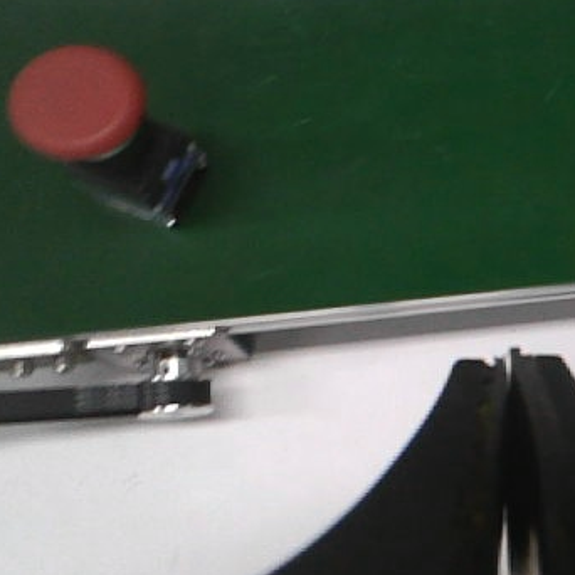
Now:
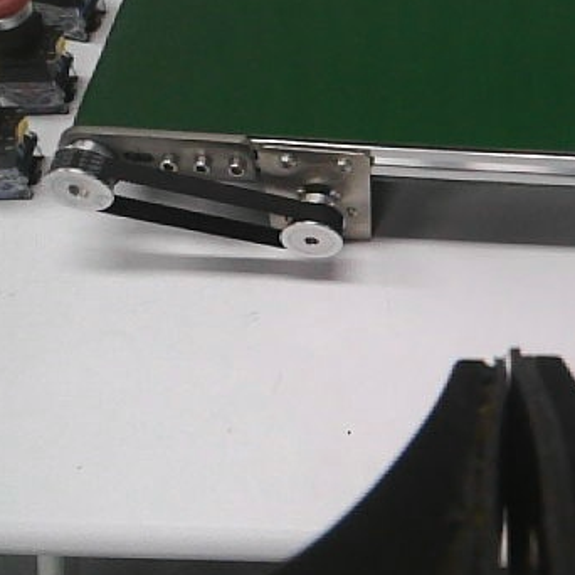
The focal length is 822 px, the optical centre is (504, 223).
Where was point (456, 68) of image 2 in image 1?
[313, 181]
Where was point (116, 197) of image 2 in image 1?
out of view
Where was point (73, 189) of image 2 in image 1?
out of view
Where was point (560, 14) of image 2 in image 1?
[435, 71]
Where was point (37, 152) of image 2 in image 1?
out of view
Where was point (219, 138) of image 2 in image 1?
[33, 347]
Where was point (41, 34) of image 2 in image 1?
out of view
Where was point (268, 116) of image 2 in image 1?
[88, 300]
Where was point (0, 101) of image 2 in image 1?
out of view
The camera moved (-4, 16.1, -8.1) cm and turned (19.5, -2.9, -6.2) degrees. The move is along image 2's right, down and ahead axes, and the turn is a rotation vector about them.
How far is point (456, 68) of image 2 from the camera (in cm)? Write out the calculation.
Match in image 1: (313, 181)
Lens distortion: small
With the camera's turn undone = (313, 181) rotated by (-19.5, 2.9, 6.2) degrees = (341, 447)
Disparity in y = 447 - 68 = 379 px
Pixels from centre = 447 - 223 = 224 px
Depth = (focal length * move down - pixels from centre * move ahead) / disparity = (822 * 16.1 - 224 * (-8.1)) / 379 = (13234.2 - (-1814.4)) / 379 = 15048.6 / 379 = 39.7 cm
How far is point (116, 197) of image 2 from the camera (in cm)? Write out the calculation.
Match in image 1: out of view, so can't triangulate
Depth: about 36.2 cm
